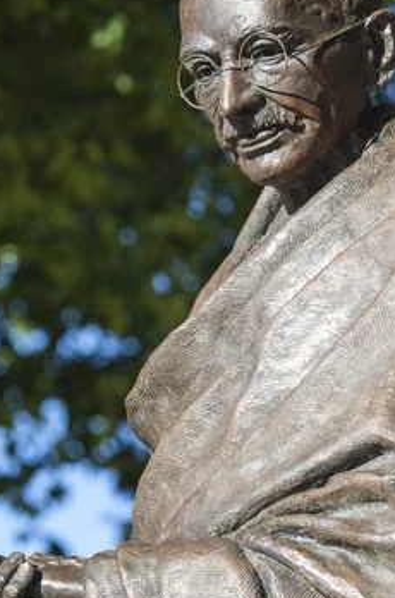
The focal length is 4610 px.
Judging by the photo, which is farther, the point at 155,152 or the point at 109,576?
the point at 155,152

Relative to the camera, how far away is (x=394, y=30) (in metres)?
9.21

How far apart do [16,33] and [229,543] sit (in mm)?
15608

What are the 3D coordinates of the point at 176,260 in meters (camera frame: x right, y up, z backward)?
(-0.11, 0.20, -23.80)

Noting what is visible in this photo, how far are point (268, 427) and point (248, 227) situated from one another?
132cm

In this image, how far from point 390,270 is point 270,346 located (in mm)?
266

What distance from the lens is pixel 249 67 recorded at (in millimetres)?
8941

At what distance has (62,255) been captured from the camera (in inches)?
937

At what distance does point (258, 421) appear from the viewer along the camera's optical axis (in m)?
8.47

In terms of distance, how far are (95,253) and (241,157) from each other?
48.5 feet

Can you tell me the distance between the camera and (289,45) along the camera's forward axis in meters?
8.93

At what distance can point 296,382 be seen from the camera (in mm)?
8487

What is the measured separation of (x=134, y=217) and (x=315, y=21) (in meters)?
15.2

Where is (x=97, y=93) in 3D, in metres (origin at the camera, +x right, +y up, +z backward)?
(-0.52, 1.05, -23.68)

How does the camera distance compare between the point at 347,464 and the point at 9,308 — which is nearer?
the point at 347,464

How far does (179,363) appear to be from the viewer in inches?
359

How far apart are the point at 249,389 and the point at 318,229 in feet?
1.36

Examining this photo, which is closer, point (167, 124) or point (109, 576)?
point (109, 576)

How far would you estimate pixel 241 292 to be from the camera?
9.04 metres

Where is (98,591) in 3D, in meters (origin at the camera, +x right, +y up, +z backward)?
(-0.18, -0.53, -8.39)

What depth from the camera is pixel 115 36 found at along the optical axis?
77.7 ft
